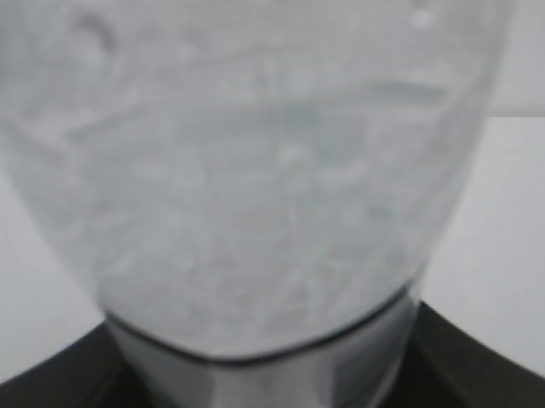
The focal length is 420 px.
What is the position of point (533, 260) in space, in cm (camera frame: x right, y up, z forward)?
(16.9, -4.7, 27.4)

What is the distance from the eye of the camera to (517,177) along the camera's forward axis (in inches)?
13.73

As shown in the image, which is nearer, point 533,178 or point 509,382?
point 509,382

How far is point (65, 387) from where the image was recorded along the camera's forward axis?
0.210 feet

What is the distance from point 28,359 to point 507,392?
25.4 cm

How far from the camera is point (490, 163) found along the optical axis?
0.37 meters

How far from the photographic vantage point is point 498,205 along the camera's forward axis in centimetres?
32.2

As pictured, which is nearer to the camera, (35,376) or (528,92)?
(35,376)

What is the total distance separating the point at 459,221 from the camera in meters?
0.31

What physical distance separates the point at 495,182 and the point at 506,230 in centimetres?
6.1

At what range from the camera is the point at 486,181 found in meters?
0.35

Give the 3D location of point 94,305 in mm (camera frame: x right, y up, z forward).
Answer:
(-114, -74, 265)

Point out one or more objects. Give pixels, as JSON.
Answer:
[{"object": "clear bottle", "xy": [255, 171]}]

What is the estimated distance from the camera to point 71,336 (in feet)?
0.81

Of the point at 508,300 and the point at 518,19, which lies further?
the point at 518,19

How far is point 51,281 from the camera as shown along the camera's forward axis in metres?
0.28

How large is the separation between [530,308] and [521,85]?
280 mm
